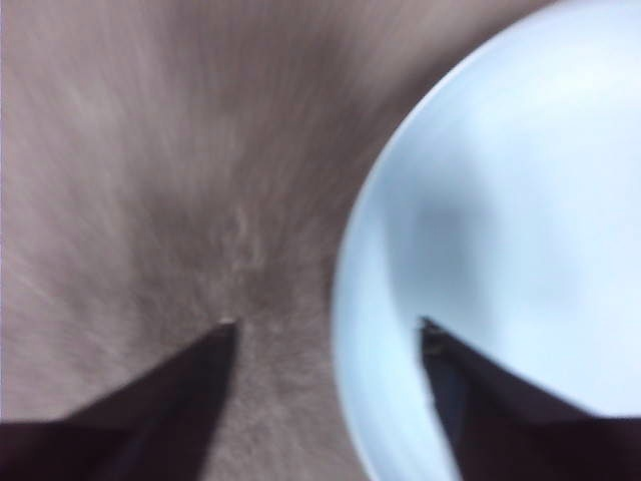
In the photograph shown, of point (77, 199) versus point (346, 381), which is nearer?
point (346, 381)

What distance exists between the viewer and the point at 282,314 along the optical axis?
176 mm

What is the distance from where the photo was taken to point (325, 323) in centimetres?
17.5

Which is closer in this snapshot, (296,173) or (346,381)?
(346,381)

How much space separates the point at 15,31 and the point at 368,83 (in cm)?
14.5

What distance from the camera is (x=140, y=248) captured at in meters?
0.18

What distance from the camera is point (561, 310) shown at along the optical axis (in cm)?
16.9

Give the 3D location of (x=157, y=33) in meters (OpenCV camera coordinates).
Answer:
(-0.068, -0.083, 0.183)

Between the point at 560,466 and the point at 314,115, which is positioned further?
the point at 314,115

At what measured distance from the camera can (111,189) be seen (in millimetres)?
181

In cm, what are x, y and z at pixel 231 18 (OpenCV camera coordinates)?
(-3.8, -8.9, 18.2)

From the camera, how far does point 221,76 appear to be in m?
0.18

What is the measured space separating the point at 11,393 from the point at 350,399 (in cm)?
13.3

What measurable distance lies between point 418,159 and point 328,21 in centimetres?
6.7

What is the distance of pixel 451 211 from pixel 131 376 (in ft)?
0.45

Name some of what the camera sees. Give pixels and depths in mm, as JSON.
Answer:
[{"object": "plate", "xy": [511, 230], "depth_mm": 170}]

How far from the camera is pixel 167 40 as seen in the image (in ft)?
0.60

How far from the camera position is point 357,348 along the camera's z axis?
6.56 inches
